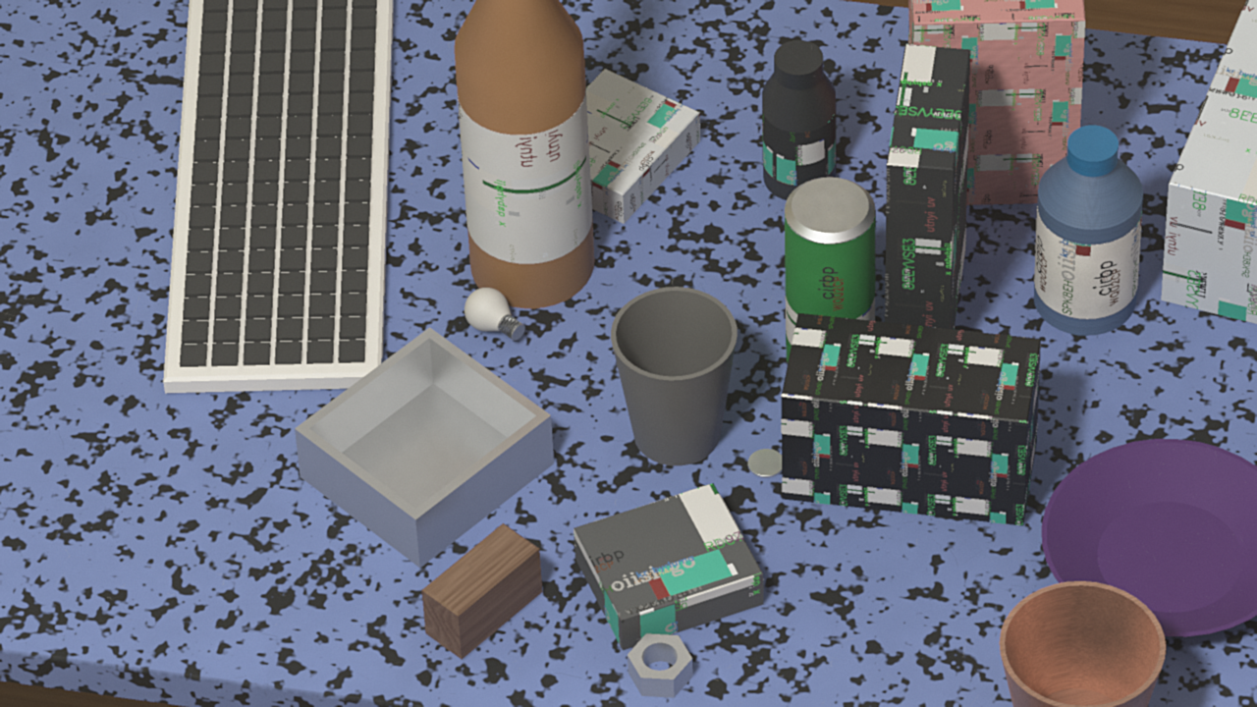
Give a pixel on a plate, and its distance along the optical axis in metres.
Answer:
(1162,531), 3.083 metres

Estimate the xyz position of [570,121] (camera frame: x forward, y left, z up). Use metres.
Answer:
(3.120, 0.034, 0.136)

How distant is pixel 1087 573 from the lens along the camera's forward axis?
10.027 ft

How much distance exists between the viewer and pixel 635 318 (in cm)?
311.0

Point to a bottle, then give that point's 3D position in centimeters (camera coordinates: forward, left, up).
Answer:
(1088,237), at (312.9, -27.1, 6.9)

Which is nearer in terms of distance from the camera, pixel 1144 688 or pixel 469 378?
pixel 1144 688

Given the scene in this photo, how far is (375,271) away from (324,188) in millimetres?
76

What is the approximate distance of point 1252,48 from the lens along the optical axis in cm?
320.8

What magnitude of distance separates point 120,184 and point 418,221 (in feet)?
0.62

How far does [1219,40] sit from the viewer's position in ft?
14.49

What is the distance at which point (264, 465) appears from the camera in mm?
3142

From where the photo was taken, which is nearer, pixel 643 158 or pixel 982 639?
pixel 982 639

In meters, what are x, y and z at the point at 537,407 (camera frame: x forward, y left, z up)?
(3.109, 0.053, -0.031)

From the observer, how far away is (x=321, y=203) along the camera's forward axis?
3.26m

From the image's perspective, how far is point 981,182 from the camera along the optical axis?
128.05 inches

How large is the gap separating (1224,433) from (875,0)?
54.12 inches

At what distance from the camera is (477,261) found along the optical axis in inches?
126.59

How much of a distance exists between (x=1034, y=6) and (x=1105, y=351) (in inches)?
8.32
